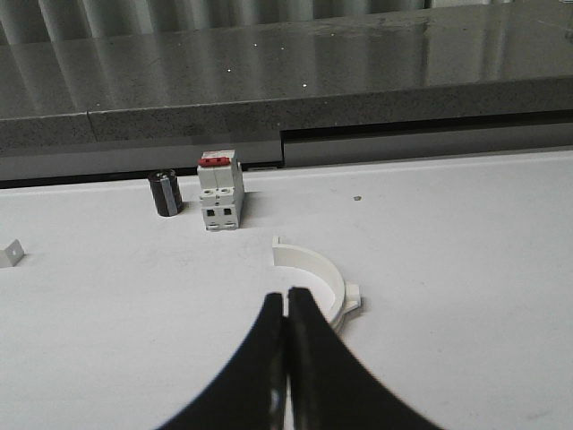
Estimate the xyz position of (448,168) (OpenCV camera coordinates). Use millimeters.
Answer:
(199, -43, 535)

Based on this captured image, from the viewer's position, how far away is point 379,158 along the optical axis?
1.866 feet

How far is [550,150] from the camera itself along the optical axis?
551 millimetres

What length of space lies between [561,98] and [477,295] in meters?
0.293

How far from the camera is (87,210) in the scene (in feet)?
1.727

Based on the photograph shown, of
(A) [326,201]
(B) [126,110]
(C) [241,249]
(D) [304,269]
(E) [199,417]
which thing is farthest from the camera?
(B) [126,110]

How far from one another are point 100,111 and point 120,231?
0.159 metres

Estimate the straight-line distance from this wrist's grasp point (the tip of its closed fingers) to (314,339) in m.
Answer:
0.030

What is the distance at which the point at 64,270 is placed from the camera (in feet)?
1.412

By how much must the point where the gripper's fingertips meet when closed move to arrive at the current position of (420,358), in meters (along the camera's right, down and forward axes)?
(0.090, 0.073, 0.187)

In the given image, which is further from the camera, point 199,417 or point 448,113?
point 448,113

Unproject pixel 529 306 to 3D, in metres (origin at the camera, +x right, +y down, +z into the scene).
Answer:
(0.185, 0.077, 0.335)

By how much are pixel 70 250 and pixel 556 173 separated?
1.764 feet

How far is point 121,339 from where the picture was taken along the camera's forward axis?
13.56 inches

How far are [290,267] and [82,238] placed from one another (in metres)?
0.234

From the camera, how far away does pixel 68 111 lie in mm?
549

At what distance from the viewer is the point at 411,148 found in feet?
1.840

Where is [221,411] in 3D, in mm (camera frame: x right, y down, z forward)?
(-9, 30, 65)

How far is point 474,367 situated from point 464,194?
23.3 cm

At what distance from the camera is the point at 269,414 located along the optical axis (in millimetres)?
65

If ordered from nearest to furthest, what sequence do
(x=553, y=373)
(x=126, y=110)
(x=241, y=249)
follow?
1. (x=553, y=373)
2. (x=241, y=249)
3. (x=126, y=110)

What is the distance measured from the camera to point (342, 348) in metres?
0.084

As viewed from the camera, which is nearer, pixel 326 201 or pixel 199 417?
pixel 199 417

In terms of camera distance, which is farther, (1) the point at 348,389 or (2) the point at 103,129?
(2) the point at 103,129

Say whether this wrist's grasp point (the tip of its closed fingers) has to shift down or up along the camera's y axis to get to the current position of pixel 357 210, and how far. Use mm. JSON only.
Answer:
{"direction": "up", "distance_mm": 25}

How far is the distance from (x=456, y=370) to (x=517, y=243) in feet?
0.538

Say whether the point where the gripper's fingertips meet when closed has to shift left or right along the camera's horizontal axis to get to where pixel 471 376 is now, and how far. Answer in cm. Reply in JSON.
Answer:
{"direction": "right", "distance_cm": 11.8}
